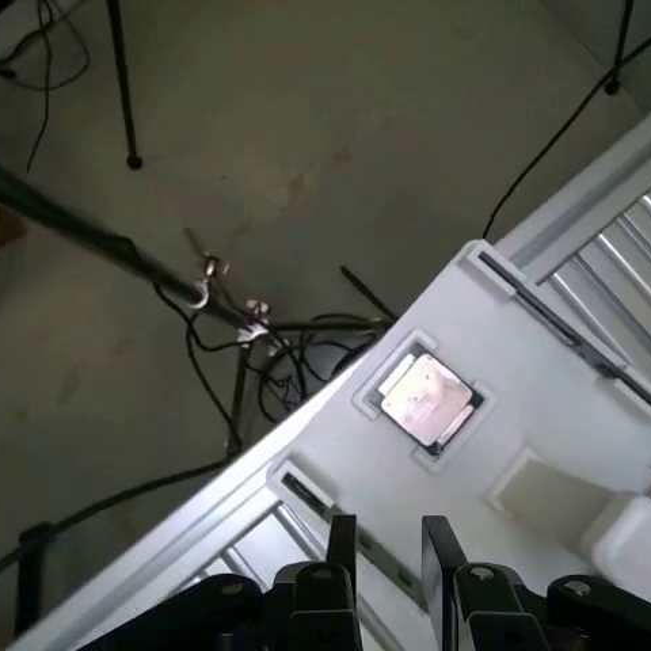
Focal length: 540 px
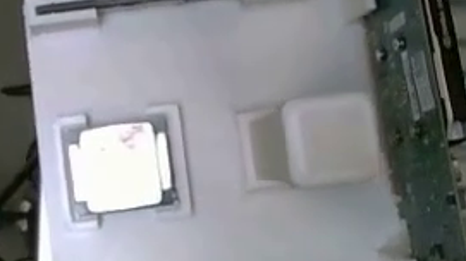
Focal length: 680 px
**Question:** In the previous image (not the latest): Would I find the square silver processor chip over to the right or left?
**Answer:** right

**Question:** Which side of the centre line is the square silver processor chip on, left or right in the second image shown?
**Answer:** left

